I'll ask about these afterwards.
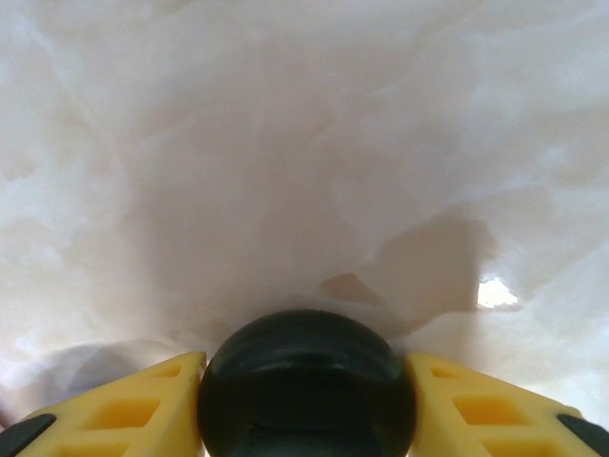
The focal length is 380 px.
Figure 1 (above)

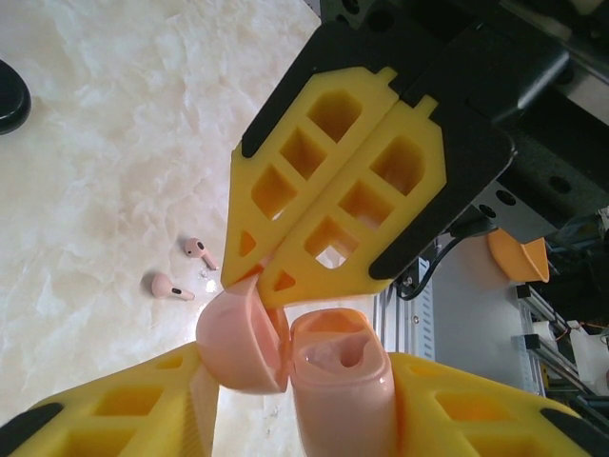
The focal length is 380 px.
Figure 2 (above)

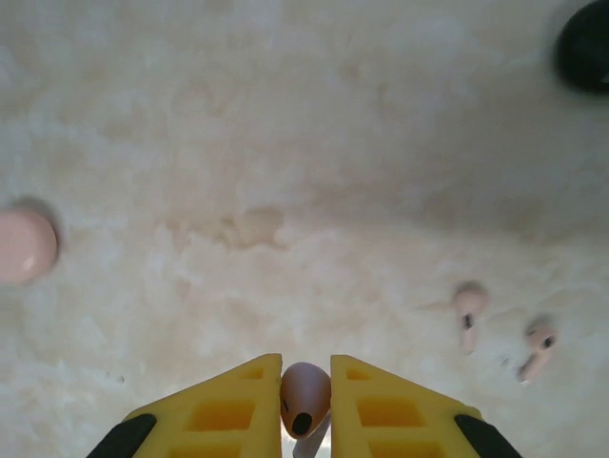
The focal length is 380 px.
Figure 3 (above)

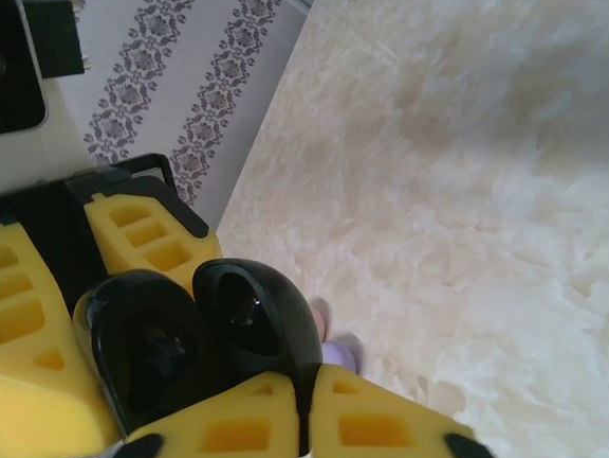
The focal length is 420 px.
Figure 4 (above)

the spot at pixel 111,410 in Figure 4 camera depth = 0.079 m
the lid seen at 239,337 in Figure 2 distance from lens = 0.074 m
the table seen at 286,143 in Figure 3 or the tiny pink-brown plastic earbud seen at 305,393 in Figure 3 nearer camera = the tiny pink-brown plastic earbud
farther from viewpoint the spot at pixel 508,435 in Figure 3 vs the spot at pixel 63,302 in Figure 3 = the spot at pixel 63,302 in Figure 3
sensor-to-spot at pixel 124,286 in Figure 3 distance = 0.237 m
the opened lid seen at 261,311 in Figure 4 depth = 0.083 m
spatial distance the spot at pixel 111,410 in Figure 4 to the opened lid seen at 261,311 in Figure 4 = 0.034 m
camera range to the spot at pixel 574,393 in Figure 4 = 0.207 m
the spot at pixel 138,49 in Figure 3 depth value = 0.246 m
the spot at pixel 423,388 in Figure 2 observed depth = 0.071 m
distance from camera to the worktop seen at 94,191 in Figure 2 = 0.246 m
